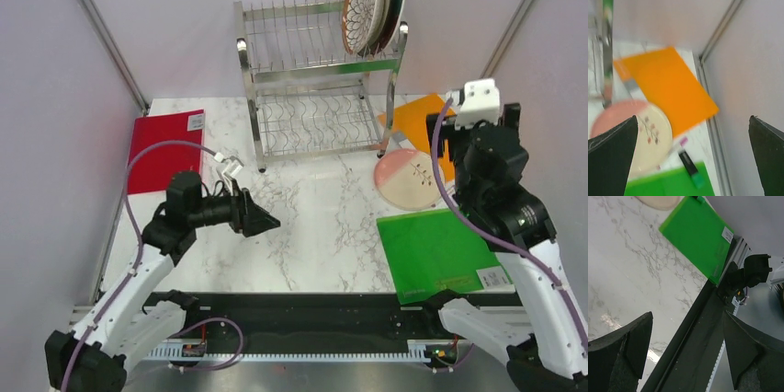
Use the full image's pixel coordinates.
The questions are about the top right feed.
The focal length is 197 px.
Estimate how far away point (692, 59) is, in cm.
76.9
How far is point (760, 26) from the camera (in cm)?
55.1
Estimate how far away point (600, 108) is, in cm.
53.8
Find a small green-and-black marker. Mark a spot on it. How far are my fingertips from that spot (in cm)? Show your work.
Where the fingertips would meet: at (692, 121), depth ≈ 14.9 cm
Small green-and-black marker: at (689, 166), depth ≈ 53.4 cm
Ahead = object depth − fingertip depth = 53.4 − 14.9 = 38.5 cm
Right of the fingertips ≈ -1.5 cm
Down from the fingertips ≈ 17.7 cm
Straight-line distance = √(ahead² + right² + down²) = √(38.5² + (-1.5)² + 17.7²) = 42.4 cm
